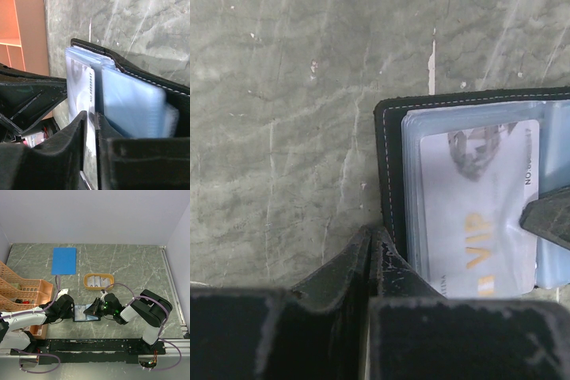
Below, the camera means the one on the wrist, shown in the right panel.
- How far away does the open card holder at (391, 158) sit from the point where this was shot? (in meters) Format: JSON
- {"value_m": 0.140}
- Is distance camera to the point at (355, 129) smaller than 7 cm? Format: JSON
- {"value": false}
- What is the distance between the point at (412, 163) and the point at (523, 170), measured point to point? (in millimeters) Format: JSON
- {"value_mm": 51}
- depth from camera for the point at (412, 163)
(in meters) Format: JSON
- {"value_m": 0.136}
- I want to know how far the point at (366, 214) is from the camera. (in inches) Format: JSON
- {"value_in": 5.9}
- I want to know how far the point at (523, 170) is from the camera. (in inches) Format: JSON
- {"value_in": 5.8}
